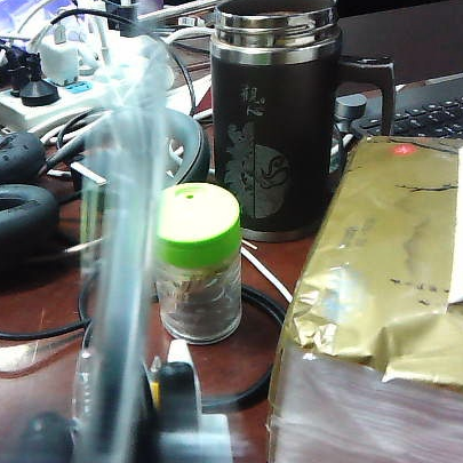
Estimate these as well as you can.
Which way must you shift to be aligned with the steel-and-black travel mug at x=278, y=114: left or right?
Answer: That's right.
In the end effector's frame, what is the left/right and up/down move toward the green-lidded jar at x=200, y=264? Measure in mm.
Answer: In the gripper's own frame, pointing the fingers straight at the green-lidded jar at x=200, y=264 calls for a shift of 24 millimetres to the right and 76 millimetres down.
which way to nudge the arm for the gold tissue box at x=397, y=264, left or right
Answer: Right.
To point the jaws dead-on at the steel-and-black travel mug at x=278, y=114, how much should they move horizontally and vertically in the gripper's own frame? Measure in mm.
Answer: Shift 74 millimetres to the right and 37 millimetres down.
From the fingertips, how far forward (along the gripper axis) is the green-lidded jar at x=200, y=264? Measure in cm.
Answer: The green-lidded jar at x=200, y=264 is 14.0 centimetres ahead.
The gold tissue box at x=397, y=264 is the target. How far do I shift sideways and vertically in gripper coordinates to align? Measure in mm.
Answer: The sideways and vertical offset from the gripper's axis to the gold tissue box at x=397, y=264 is 94 millimetres to the right and 39 millimetres down.
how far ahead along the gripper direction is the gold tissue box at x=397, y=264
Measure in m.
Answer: 0.094 metres from the fingertips.
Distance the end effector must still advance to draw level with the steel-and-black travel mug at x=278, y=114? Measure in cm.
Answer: The steel-and-black travel mug at x=278, y=114: 23.8 centimetres.
